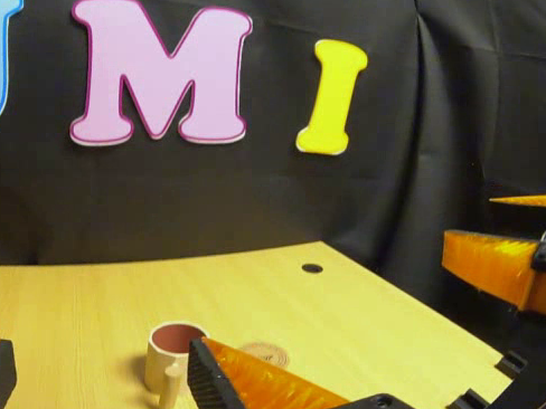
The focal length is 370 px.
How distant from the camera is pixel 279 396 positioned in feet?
0.347

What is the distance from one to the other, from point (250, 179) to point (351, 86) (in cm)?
38.2

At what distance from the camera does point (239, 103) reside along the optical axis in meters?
0.701

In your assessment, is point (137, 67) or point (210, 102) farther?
point (210, 102)

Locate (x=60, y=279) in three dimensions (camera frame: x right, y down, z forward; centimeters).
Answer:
(-40.8, 18.2, 60.8)

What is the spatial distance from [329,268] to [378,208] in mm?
321

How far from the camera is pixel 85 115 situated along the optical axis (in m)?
0.533

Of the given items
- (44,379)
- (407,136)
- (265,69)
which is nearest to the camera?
(44,379)

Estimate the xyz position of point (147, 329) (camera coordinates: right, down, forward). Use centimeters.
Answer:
(-19.2, 24.1, 54.3)

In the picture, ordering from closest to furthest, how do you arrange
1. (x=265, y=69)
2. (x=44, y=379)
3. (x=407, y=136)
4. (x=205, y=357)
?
(x=205, y=357) → (x=44, y=379) → (x=265, y=69) → (x=407, y=136)

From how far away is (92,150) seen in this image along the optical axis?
571mm

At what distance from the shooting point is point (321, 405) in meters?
0.099

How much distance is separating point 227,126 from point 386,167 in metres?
0.566

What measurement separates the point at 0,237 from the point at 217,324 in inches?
18.22

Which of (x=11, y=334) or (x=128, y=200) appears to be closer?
(x=11, y=334)

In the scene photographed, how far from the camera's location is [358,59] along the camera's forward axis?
0.845m

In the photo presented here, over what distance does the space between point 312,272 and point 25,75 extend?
0.768 metres

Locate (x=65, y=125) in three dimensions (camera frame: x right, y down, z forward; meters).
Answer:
(-0.347, -0.157, 0.522)

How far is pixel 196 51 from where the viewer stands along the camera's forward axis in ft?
1.972

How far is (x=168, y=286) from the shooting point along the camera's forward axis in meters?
0.685

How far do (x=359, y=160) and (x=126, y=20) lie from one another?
0.703 m

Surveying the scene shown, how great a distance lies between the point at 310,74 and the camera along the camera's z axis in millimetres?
777

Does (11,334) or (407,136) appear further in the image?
(407,136)
